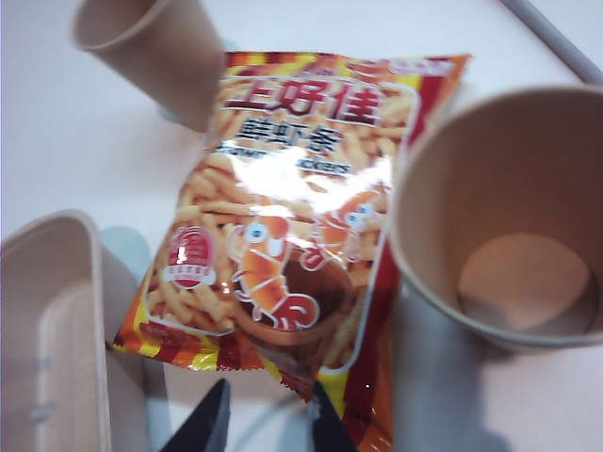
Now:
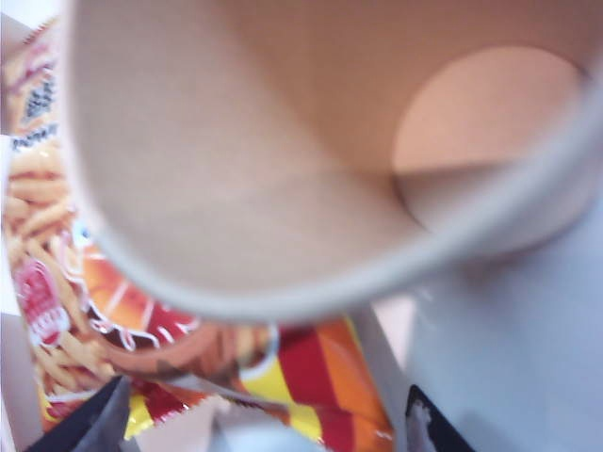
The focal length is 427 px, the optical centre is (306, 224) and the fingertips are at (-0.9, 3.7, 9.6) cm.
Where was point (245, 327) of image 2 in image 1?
[340, 343]
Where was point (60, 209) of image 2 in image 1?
[243, 209]
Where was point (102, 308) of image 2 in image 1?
[249, 286]
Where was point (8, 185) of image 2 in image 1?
[201, 168]
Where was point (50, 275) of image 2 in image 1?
[213, 245]
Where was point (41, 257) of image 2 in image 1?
[211, 230]
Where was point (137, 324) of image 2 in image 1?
[268, 307]
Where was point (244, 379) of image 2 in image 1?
[321, 373]
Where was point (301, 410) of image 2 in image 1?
[341, 405]
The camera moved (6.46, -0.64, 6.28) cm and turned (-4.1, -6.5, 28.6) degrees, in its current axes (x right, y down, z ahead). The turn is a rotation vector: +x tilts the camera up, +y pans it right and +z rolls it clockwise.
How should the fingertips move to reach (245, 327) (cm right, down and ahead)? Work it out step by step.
Match in image 1: (340, 343)
Lens distortion: small
Corrected for the turn = (340, 343) rotated by (4.1, 6.5, -28.6) degrees = (433, 271)
Parallax in x = 433 - 245 = 188 px
Pixels from centre = 433 - 306 = 127 px
Depth = (focal length * move right - pixels from centre * move ahead) / parallax = (427 * 6.46 - 127 * 6.28) / 188 = (2758.42 - 797.56) / 188 = 1960.86 / 188 = 10.4 cm
Right of the camera = (x - centre x) * depth / focal length = (245 - 306) * 10.4 / 427 = -1.5 cm
Down from the camera = (y - centre y) * depth / focal length = (327 - 224) * 10.4 / 427 = 2.5 cm
Offset = (right, down, depth) - fingertips = (-1.5, 2.5, 10.4) - (-0.9, 3.7, 9.6) = (-0.6, -1.2, 0.8) cm
Between the fingers? maybe
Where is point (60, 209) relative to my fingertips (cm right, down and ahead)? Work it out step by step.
Match in image 1: (243, 209)
Lens distortion: small
Corrected for the turn = (243, 209) rotated by (4.1, 6.5, -28.6) degrees = (283, 200)
Parallax in x = 283 - 60 = 223 px
Pixels from centre = 283 - 306 = -23 px
Depth = (focal length * move right - pixels from centre * move ahead) / parallax = (427 * 6.46 - (-23) * 6.28) / 223 = (2758.42 - (-144.44)) / 223 = 2902.86 / 223 = 13.0 cm
Right of the camera = (x - centre x) * depth / focal length = (60 - 306) * 13.0 / 427 = -7.5 cm
Down from the camera = (y - centre y) * depth / focal length = (209 - 224) * 13.0 / 427 = -0.5 cm
Offset = (right, down, depth) - fingertips = (-7.5, -0.5, 13.0) - (-0.9, 3.7, 9.6) = (-6.6, -4.2, 3.4) cm
Between the fingers? no
